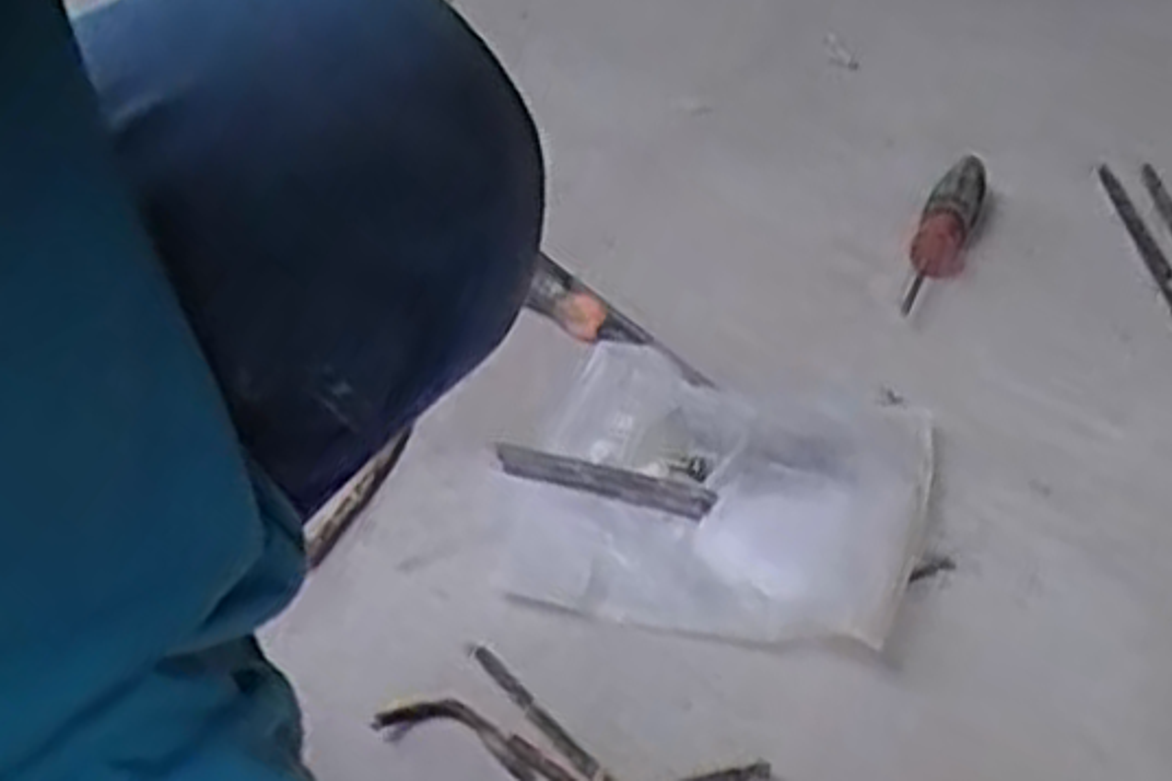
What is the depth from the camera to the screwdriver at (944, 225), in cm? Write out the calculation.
Edges: (963, 155), (908, 315)
True size across the view ≈ 10.4 cm
Size in the image = sqrt((963 - 908)^2 + (315 - 155)^2) = 169 px
Focal length ≈ 1510 px
Distance = focal length * true size / size in the image = 1510 * 10.4 / 169 = 92.9 cm
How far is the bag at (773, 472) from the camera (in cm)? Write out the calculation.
Edges: (507, 480), (911, 572)
True size across the view ≈ 20.9 cm
Size in the image = sqrt((911 - 507)^2 + (572 - 480)^2) = 414 px
Distance = focal length * true size / size in the image = 1510 * 20.9 / 414 = 76.2 cm
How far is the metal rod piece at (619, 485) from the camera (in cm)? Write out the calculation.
Edges: (495, 453), (712, 505)
True size across the view ≈ 11.5 cm
Size in the image = sqrt((712 - 495)^2 + (505 - 453)^2) = 223 px
Distance = focal length * true size / size in the image = 1510 * 11.5 / 223 = 77.9 cm
